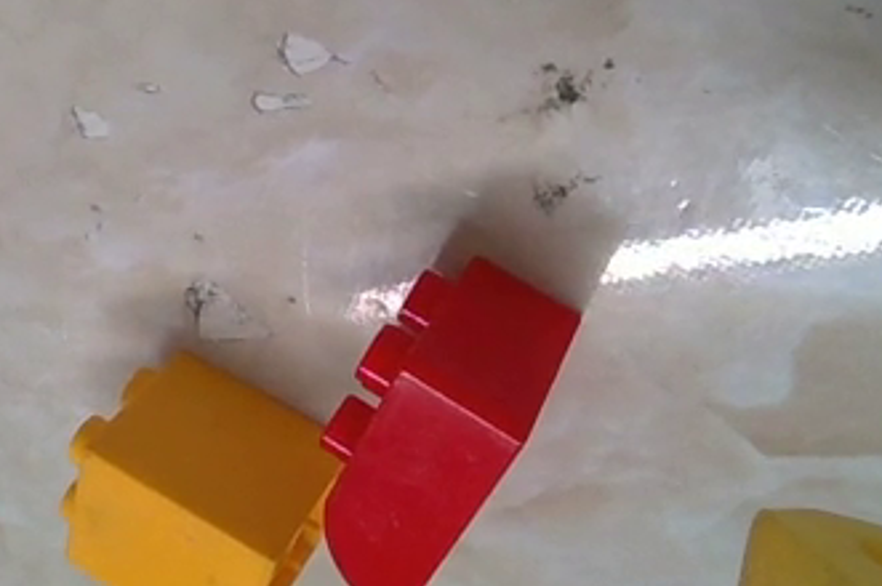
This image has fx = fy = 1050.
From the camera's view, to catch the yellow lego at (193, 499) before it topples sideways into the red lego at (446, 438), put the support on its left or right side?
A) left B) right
B
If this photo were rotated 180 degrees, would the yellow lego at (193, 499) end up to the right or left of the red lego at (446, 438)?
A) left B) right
B
